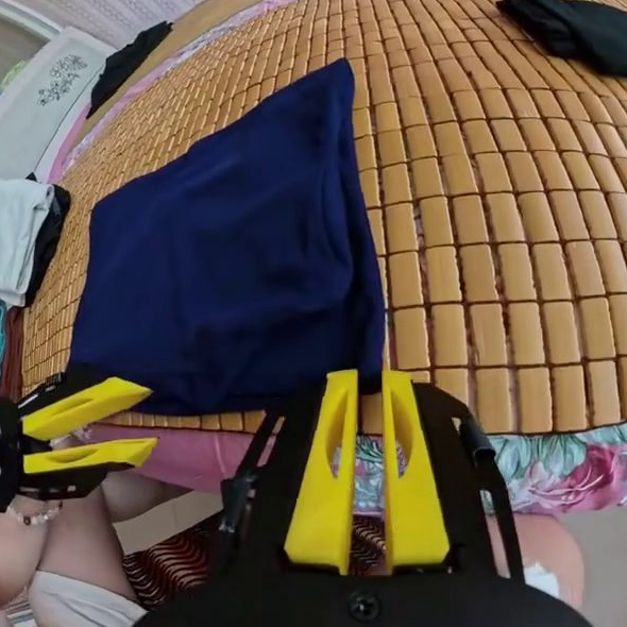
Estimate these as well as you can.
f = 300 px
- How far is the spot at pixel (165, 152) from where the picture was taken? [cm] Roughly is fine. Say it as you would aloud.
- Forty-one centimetres.
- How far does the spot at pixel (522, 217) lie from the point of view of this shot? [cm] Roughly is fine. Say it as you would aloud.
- Sixteen centimetres.
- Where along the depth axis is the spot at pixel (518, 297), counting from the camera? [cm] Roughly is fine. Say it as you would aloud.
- Fifteen centimetres.
